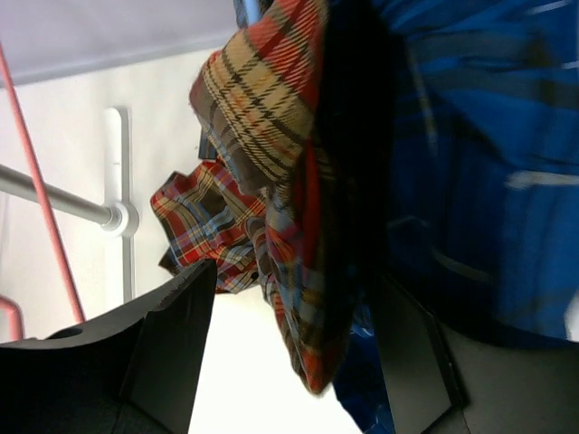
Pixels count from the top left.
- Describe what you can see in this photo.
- Red, black and tan plaid fabric hangs in the middle, next to a large piece of shiny blue fabric on the right. Behind them is a pale surface with a metal rod fixed to it on the left. Two black gripper fingers reach in from the bottom.
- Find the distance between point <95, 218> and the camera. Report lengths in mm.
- around 471 mm
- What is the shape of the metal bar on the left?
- It is a long, straight, round rod.
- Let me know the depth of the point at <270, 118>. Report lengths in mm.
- around 96 mm
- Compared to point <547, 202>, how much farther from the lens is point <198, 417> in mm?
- around 376 mm
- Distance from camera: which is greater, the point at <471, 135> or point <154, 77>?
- point <154, 77>
